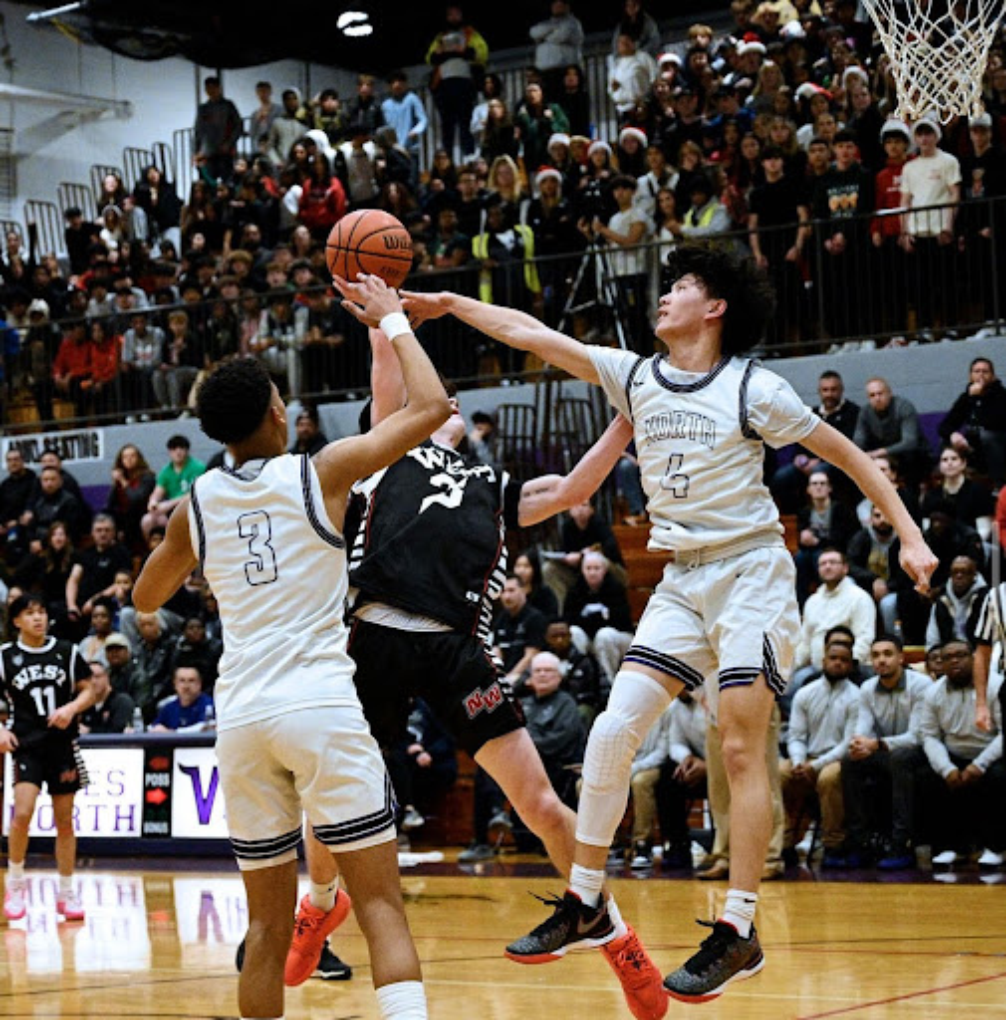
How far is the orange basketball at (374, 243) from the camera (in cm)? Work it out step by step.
Opposite edges: (325, 250), (413, 250)
Real size ≈ 31.0 cm
Apparent size = 413 - 325 = 88 px
Focal length ≈ 1830 px
Distance from the camera = focal length * real size / apparent size = 1830 * 31.0 / 88 = 644.7 cm
